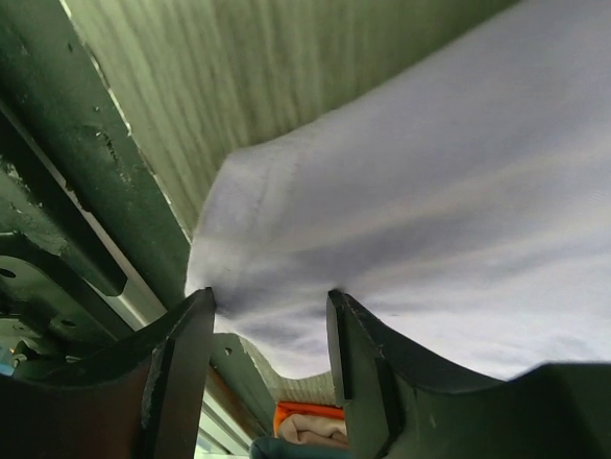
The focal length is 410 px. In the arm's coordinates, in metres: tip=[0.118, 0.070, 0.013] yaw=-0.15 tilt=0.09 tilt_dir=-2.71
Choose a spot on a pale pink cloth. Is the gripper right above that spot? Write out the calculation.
Pale pink cloth: pixel (306, 430)
Going straight down, the gripper lands at: (271, 299)
Gap right in the image ≈ 0.021 m
Gap up in the image ≈ -0.154 m
Image right, in the arm's axes = (cos(yaw), sin(yaw)) = (cos(-0.15), sin(-0.15)) = (0.989, -0.149)
Image up, in the arm's axes = (-sin(yaw), cos(yaw)) = (0.149, 0.989)
Move = gap right · image right + gap up · image up = 0.021 · (0.989, -0.149) + (-0.154) · (0.149, 0.989) = (-0.002, -0.155) m
Target = tip + move = (0.118, 0.070) + (-0.002, -0.155) = (0.116, -0.085) m
Distance to move = √((-0.002)² + (-0.155)²) = 0.155 m
Lined up (within 0.02 m)? 0.155 ≥ 0.02, so no
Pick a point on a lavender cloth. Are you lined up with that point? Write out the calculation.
Lavender cloth: pixel (445, 198)
Going straight down, the gripper lands at: (271, 299)
Gap right in the image ≈ 0.045 m
Gap up in the image ≈ 0.055 m
Image right, in the arm's axes = (cos(yaw), sin(yaw)) = (cos(-0.15), sin(-0.15)) = (0.989, -0.149)
Image up, in the arm's axes = (-sin(yaw), cos(yaw)) = (0.149, 0.989)
Move = gap right · image right + gap up · image up = 0.045 · (0.989, -0.149) + 0.055 · (0.149, 0.989) = (0.053, 0.048) m
Target = tip + move = (0.118, 0.070) + (0.053, 0.048) = (0.171, 0.118) m
Distance to move = √(0.053² + 0.048²) = 0.072 m
Lined up (within 0.02 m)? 0.072 ≥ 0.02, so no
